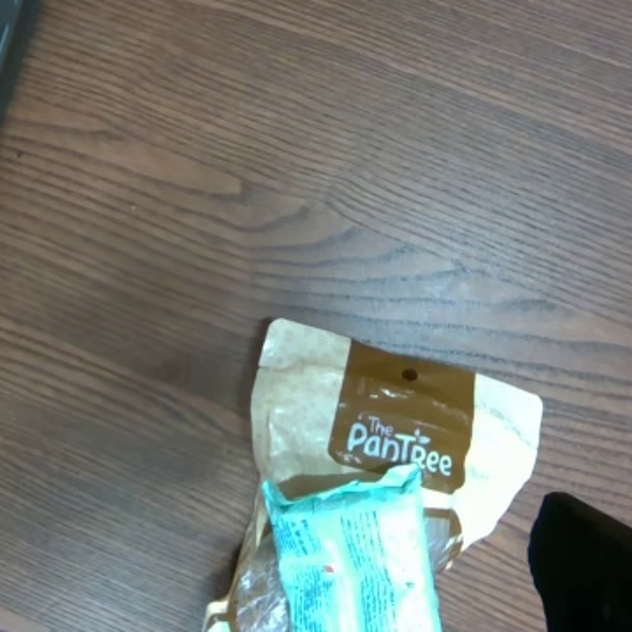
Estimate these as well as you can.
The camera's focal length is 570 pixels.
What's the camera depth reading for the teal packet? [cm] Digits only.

26.6

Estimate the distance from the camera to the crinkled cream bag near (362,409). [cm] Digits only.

28.3

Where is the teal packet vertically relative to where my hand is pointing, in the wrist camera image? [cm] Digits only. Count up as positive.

-13.7

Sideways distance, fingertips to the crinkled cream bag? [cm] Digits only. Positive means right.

5.6

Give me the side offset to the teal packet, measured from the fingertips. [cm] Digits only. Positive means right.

4.7

